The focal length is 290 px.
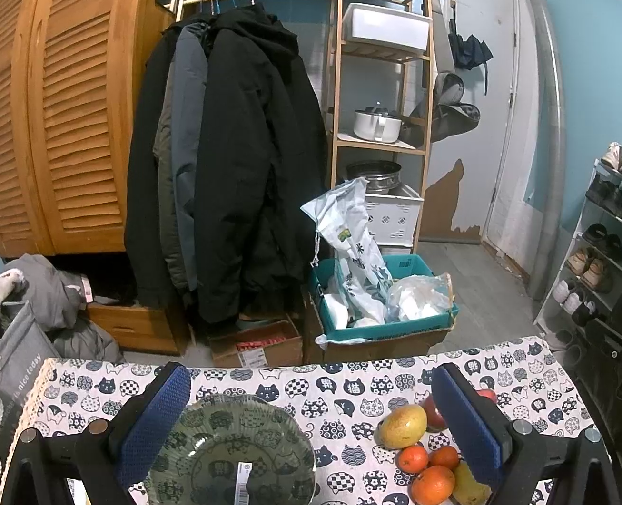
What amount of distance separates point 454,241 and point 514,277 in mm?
508

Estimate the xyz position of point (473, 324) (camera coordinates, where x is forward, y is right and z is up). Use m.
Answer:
(1.173, 0.755, -0.315)

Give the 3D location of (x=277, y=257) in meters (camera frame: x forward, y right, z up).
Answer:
(0.739, -0.086, -0.013)

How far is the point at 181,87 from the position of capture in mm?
510

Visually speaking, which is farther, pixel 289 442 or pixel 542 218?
pixel 542 218

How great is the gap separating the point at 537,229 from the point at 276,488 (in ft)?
6.359

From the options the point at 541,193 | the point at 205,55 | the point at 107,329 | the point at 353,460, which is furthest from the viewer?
the point at 541,193

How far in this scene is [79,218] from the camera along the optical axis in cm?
63.9

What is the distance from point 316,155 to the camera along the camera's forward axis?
780 mm

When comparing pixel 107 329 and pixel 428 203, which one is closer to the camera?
pixel 107 329

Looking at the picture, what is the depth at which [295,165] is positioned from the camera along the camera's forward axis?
0.645 meters

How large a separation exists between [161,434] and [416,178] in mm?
1266

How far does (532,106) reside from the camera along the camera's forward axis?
1.266m

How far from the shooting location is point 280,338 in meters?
0.872

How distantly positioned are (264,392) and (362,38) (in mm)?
867

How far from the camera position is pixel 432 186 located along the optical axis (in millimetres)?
1692

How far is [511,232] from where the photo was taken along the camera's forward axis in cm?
164.9

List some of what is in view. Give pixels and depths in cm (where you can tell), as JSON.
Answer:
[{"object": "yellow mango", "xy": [403, 426], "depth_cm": 34.4}, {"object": "yellow pear", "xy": [471, 489], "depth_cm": 25.0}, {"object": "green glass bowl", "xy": [231, 475]}, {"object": "tablecloth", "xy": [350, 389], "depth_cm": 45.6}]
